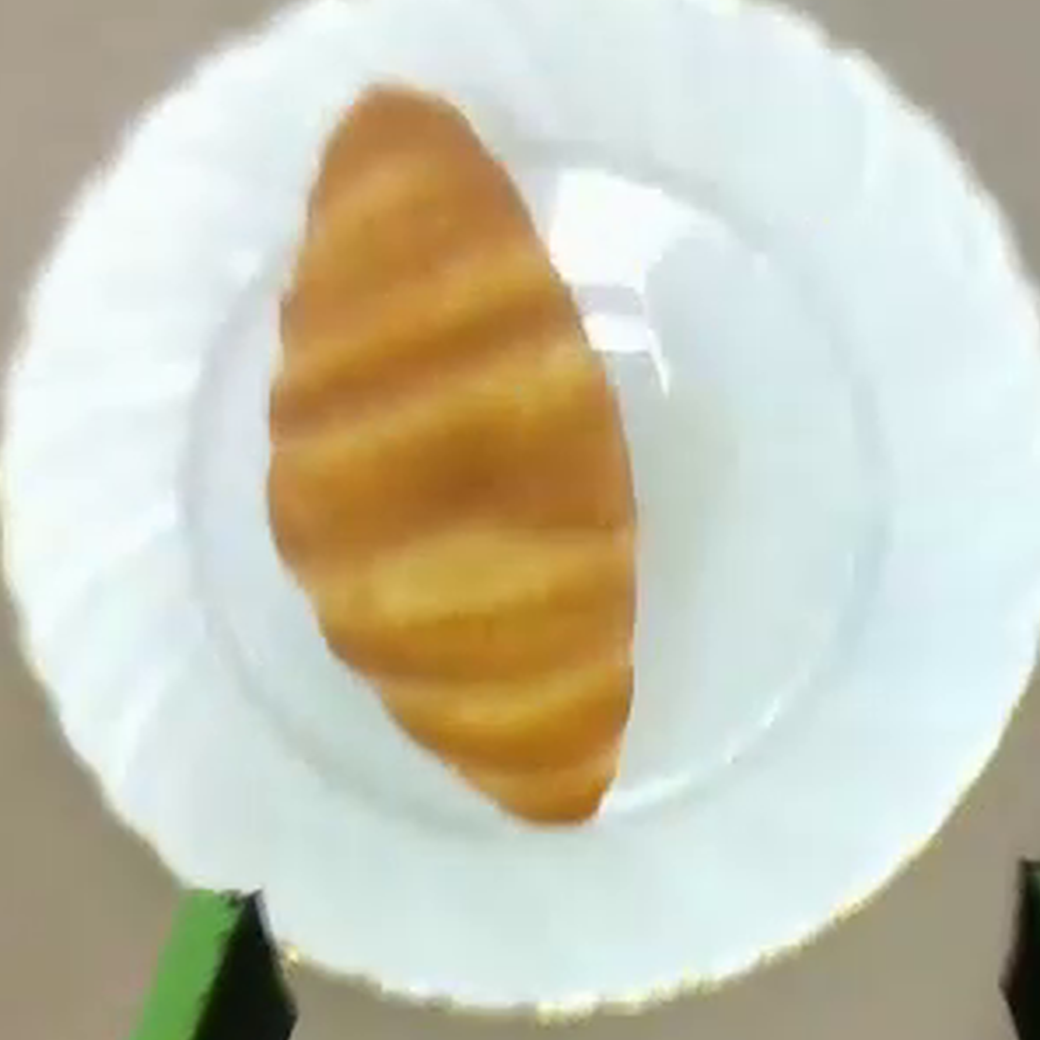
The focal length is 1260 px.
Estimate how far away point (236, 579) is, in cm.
25.6
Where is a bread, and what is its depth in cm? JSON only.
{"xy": [453, 502], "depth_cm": 21.5}
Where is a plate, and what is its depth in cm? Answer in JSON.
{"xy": [810, 309], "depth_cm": 24.7}
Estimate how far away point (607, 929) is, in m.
0.277
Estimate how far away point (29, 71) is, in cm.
23.4
